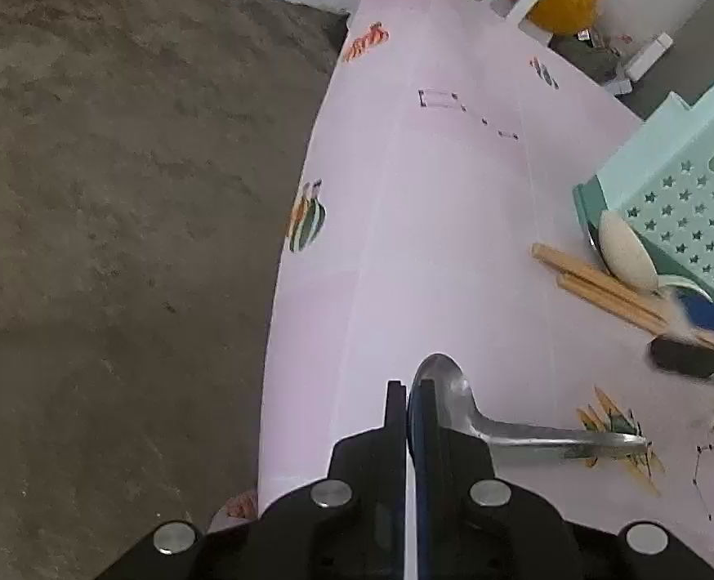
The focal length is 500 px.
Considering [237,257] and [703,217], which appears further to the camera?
[237,257]

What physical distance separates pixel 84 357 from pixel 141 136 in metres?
0.413

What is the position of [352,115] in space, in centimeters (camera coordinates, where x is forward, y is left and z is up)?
(30.0, 0.4, 10.8)

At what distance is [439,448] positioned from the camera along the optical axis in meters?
0.094

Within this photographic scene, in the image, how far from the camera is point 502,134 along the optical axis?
1.032 feet

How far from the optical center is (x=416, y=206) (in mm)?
230

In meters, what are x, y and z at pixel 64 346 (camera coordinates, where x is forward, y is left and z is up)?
(0.547, 0.366, -0.072)

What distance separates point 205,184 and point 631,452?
75.1 centimetres

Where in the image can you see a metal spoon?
[450,386]

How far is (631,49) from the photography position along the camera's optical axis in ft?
6.065

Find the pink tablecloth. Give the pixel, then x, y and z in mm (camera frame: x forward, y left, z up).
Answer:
(426, 210), at (230, -32, 37)

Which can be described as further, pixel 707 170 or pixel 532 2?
pixel 532 2

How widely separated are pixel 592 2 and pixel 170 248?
1744mm

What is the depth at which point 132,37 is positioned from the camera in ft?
2.951

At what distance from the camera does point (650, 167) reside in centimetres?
25.8

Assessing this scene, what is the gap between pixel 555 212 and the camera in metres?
0.289

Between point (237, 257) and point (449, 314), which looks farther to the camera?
point (237, 257)

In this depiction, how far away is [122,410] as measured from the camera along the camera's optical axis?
1.797 ft

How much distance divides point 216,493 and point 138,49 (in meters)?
0.859
